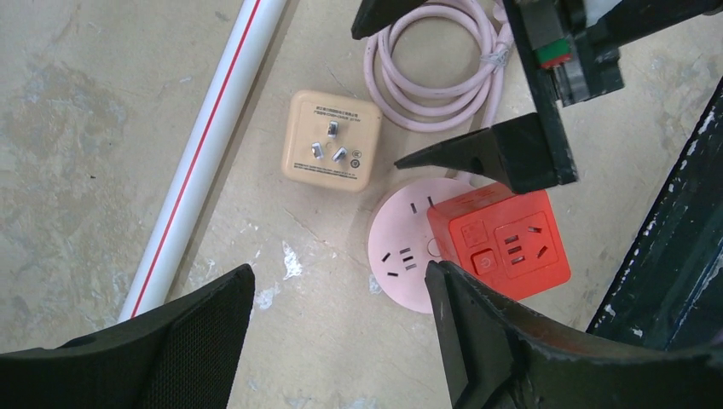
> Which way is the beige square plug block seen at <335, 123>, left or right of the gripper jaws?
left
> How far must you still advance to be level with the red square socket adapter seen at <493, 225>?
47 mm
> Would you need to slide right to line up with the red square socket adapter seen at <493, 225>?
yes
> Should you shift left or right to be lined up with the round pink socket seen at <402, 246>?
right
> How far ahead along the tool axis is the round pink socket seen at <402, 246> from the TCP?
73 mm
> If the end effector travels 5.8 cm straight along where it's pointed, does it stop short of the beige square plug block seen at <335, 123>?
yes
